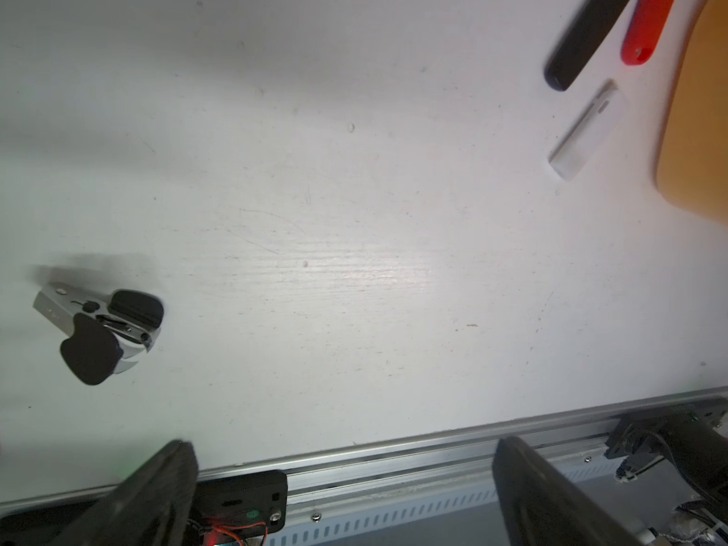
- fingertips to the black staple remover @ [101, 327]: 126 mm
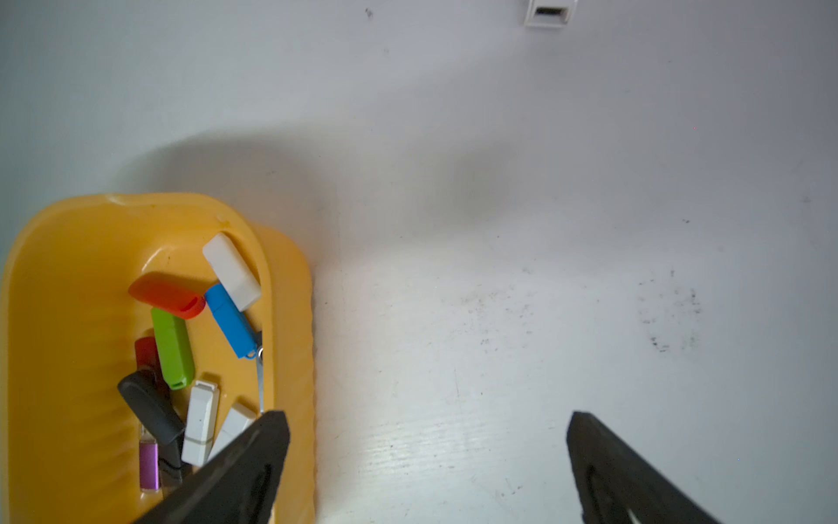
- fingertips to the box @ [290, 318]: 102 mm
